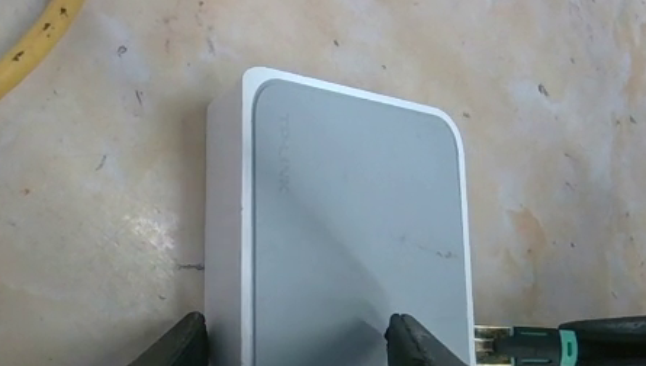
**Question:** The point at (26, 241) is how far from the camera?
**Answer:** Roughly 13.4 cm.

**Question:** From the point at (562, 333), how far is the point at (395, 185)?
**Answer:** The distance is about 7.2 cm.

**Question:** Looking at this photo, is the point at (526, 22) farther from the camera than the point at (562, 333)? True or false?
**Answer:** true

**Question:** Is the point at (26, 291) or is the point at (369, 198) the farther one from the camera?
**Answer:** The point at (369, 198), I'd say.

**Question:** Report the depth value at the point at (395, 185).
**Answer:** I'd estimate 16.5 cm.

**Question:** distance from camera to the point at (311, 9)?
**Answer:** It's roughly 19.3 cm from the lens.

